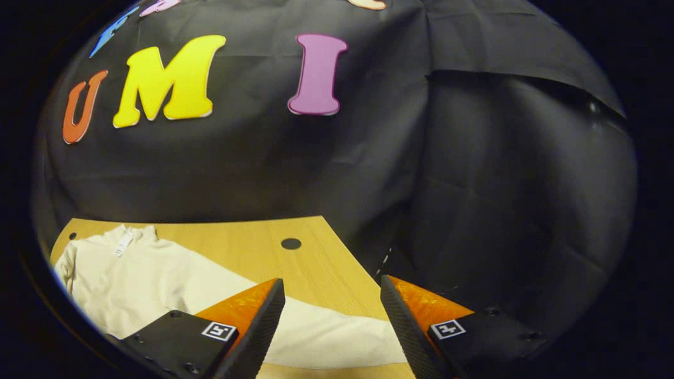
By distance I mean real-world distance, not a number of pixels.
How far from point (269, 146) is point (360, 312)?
1.817ft

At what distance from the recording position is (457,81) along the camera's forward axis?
543 mm

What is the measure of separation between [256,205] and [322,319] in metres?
0.48

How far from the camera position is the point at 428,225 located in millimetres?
721

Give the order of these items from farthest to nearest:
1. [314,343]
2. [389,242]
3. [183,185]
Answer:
[389,242] > [183,185] > [314,343]

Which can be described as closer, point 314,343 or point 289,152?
point 314,343

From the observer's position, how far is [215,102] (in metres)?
0.47

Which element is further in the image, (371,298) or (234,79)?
(234,79)

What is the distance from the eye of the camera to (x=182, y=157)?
490mm

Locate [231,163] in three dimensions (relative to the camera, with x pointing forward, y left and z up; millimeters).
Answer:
(565, 323, 91)

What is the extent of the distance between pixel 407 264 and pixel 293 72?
95.6cm

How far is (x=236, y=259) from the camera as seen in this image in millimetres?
419

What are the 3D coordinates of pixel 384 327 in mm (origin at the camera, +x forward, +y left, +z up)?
(265, -83, -267)

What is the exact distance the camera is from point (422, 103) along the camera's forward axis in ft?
2.24

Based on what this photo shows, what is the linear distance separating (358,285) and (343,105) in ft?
1.93

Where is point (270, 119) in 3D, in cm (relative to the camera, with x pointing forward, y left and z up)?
(55.7, 20.0, 23.8)

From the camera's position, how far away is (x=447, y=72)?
1.888ft

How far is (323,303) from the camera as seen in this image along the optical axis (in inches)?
12.86

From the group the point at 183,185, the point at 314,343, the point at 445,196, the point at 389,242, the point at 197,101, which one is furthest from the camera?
the point at 389,242

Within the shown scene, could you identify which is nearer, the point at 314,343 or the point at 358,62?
the point at 314,343

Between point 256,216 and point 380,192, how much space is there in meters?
0.48

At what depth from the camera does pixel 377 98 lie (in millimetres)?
646

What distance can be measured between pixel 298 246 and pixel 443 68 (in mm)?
883
